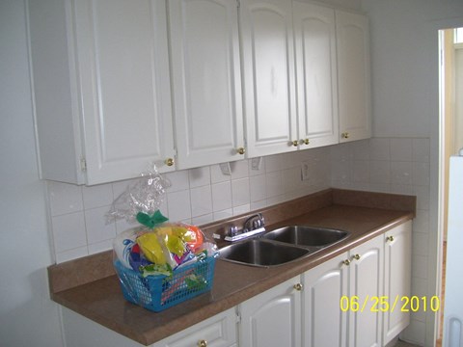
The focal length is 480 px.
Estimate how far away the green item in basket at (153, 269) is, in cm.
161.5
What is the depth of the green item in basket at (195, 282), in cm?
177.3
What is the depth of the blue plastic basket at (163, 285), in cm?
171.6
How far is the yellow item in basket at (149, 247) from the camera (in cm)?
162.6
